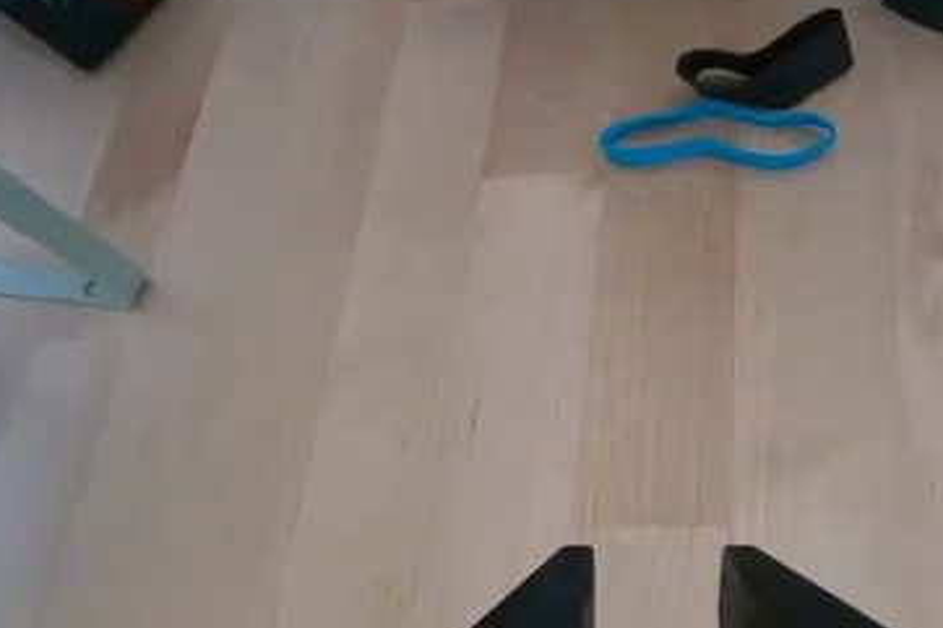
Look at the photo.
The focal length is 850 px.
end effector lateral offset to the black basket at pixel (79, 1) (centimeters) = left: 23.7
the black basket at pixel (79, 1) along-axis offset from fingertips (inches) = 12.9
